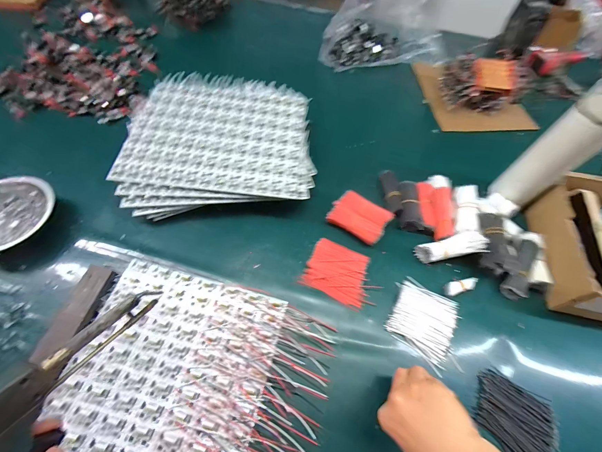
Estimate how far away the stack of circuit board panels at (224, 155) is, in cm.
48.9
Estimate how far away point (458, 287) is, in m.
0.425
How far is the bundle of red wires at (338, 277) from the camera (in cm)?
42.7
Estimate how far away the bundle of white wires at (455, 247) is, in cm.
44.0
